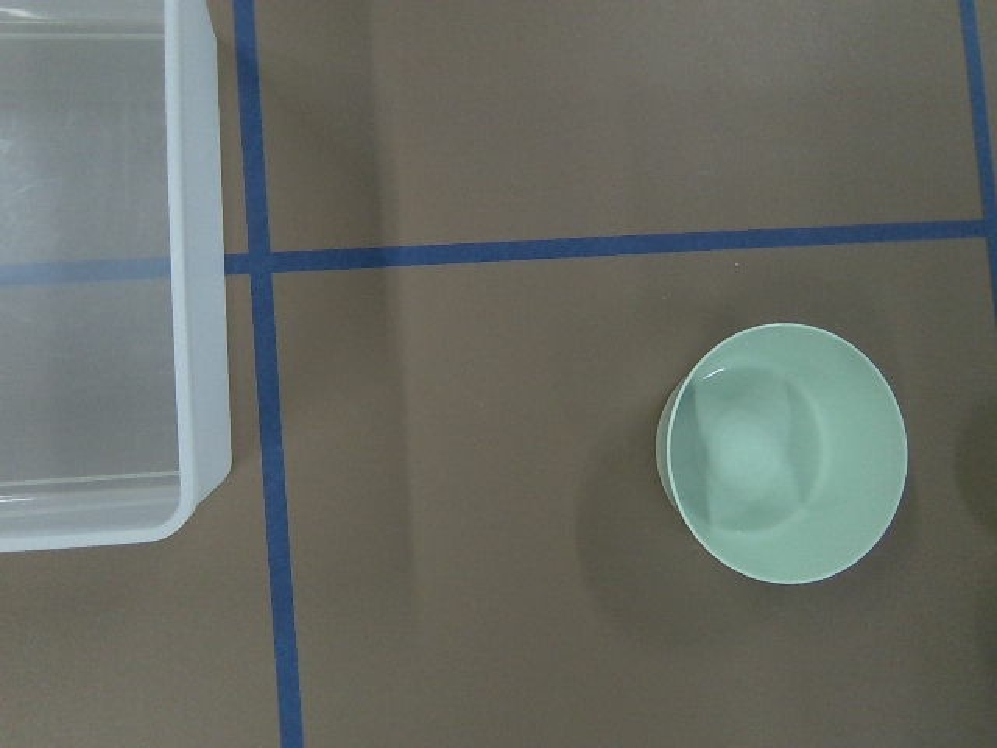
width of the bowl = 0.12 metres
camera depth of the bowl = 0.38 metres
